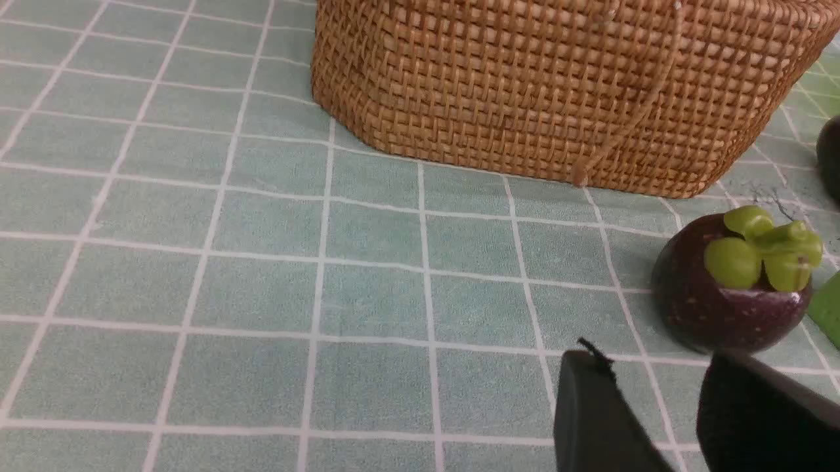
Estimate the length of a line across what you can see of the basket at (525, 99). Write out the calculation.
Real size ≈ 25.1 cm
Edge pixels: (314, 99), (783, 99)
Size in pixels = 783 - 314 = 469 px
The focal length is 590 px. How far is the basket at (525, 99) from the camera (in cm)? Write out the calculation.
Distance = focal length * real size / size in pixels = 590 * 25.1 / 469 = 31.6 cm
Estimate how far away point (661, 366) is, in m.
0.272
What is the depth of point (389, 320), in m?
0.252
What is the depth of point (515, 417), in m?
0.235
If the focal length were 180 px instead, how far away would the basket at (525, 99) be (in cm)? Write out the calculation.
Distance = focal length * real size / size in pixels = 180 * 25.1 / 469 = 9.6 cm
